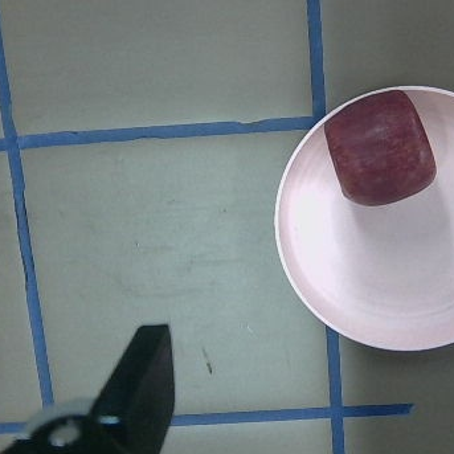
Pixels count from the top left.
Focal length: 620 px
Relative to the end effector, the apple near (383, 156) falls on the right.
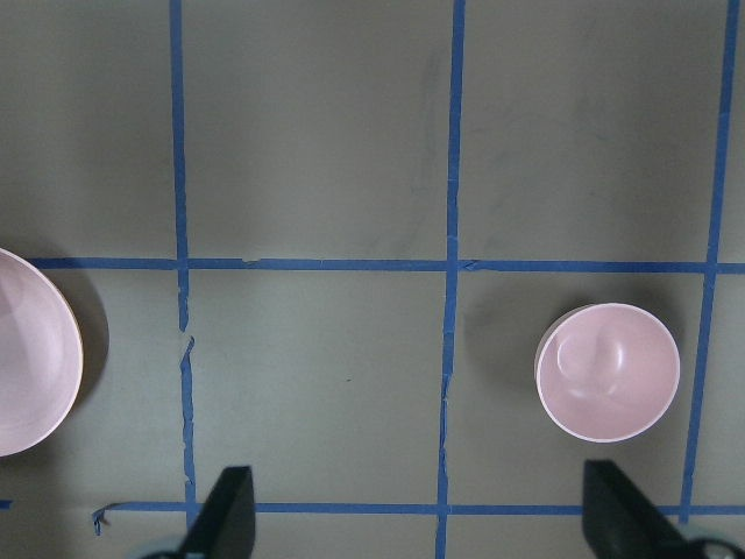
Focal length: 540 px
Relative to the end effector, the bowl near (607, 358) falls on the right.
